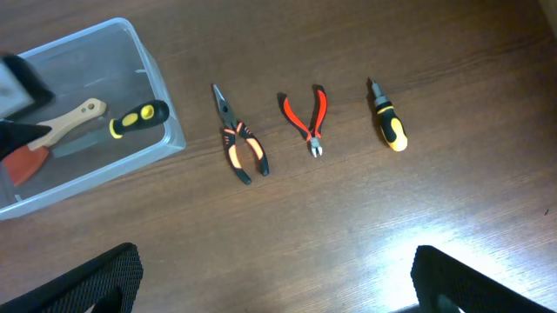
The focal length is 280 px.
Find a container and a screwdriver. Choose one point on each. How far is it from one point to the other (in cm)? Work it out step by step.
Container: at (96, 64), depth ≈ 43.1 cm
Screwdriver: at (393, 131), depth ≈ 42.0 cm
Difference in the image plane ≈ 46.4 cm
Depth difference = 43.1 − 42.0 = 1.1 cm
Straight-line distance = √(difference in the image plane² + depth difference²) = √(46.4² + 1.1²) = 46.4 cm
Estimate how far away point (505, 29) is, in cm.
46.7
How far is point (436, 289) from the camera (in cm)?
8.1
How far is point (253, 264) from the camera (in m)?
0.423
